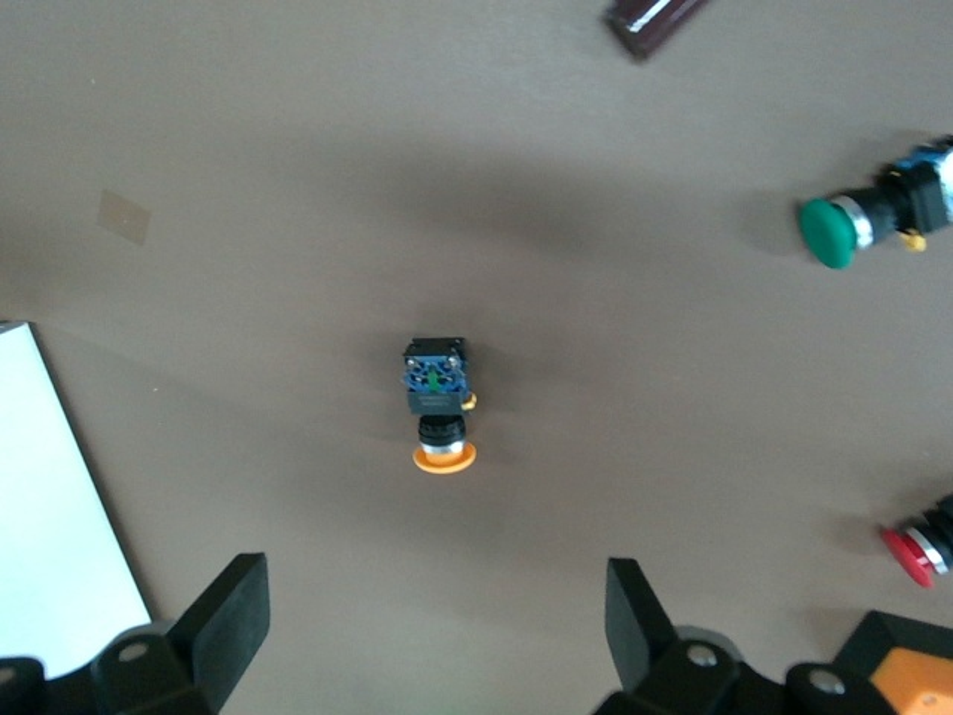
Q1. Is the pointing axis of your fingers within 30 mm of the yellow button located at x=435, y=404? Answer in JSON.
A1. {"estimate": true}

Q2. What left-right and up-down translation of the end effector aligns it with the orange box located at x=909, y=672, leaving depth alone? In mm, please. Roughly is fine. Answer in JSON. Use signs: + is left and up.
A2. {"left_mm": -287, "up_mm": -163}

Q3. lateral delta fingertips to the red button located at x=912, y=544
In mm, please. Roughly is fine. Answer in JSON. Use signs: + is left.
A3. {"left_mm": -285}

